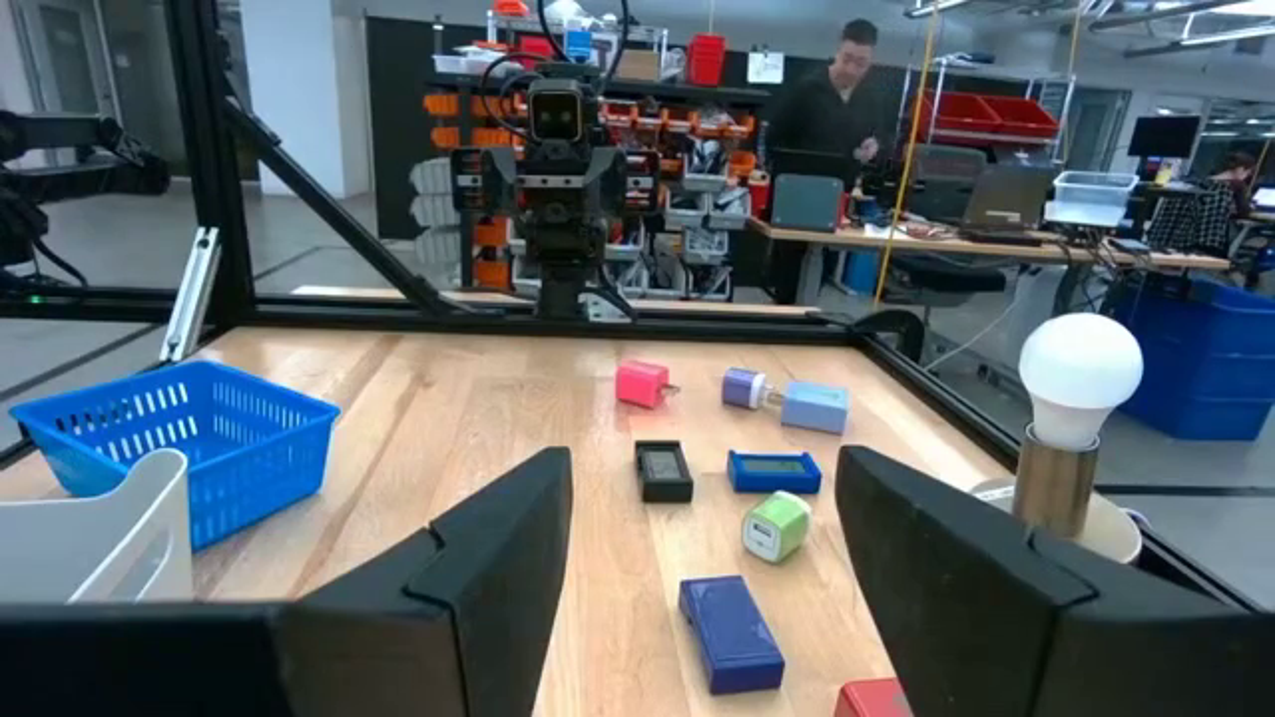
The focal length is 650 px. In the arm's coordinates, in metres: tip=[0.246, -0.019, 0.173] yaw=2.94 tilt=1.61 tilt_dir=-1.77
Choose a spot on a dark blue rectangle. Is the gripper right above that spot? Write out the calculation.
Dark blue rectangle: pixel (742, 656)
Spot straight below the gripper: below the picture
Offset right in the picture: about 0.045 m
Offset up in the picture: about 0.133 m
Picture right, in the arm's axes = (cos(yaw), sin(yaw)) = (cos(2.94), sin(2.94)) = (-0.980, 0.200)
Picture up, in the arm's axes = (-sin(yaw), cos(yaw)) = (-0.200, -0.980)
Move = offset right * picture right + offset up * picture up = 0.045 * (-0.980, 0.200) + 0.133 * (-0.200, -0.980) = (-0.071, -0.121) m
Goal = tip + move = (0.246, -0.019) + (-0.071, -0.121) = (0.175, -0.140) m
Length of the move = sqrt((-0.071)^2 + (-0.121)^2) = 0.140 m
Lined up (within 0.02 m)? 0.140 >= 0.02, so no
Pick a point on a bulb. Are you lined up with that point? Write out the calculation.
Bulb: pixel (1082, 355)
Spot straight below the gripper: below the picture
Offset right in the picture: about 0.229 m
Offset up in the picture: about 0.228 m
Picture right, in the arm's axes = (cos(yaw), sin(yaw)) = (cos(2.94), sin(2.94)) = (-0.980, 0.200)
Picture up, in the arm's axes = (-sin(yaw), cos(yaw)) = (-0.200, -0.980)
Move = offset right * picture right + offset up * picture up = 0.229 * (-0.980, 0.200) + 0.228 * (-0.200, -0.980) = (-0.270, -0.178) m
Goal = tip + move = (0.246, -0.019) + (-0.270, -0.178) = (-0.024, -0.197) m
Length of the move = sqrt((-0.270)^2 + (-0.178)^2) = 0.323 m
Lined up (within 0.02 m)? 0.323 >= 0.02, so no
